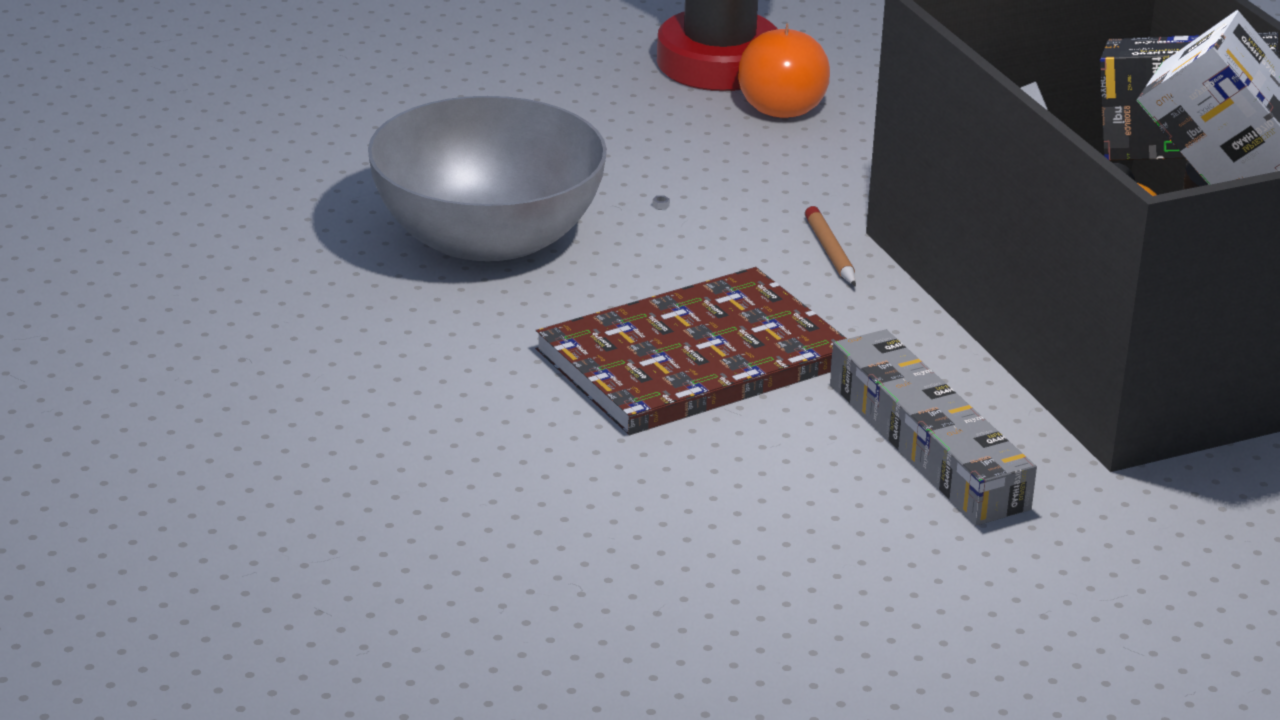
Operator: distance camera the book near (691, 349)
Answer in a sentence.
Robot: I'd say 6.8 feet.
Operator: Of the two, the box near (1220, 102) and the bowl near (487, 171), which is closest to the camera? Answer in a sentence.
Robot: The box is nearer.
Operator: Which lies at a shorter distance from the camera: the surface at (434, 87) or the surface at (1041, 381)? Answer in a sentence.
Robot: I'd say the surface at (1041, 381).
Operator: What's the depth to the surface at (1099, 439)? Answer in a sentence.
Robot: The surface at (1099, 439) sits about 6.5 feet away.
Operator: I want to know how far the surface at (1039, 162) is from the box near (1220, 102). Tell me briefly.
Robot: roughly 0.4 feet
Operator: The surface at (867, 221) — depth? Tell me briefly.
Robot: Somewhere near 7.4 feet.
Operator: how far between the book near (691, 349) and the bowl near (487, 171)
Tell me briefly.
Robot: Roughly 1.0 feet in a straight line.
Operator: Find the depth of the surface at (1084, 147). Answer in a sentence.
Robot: I'd say 6.3 feet.
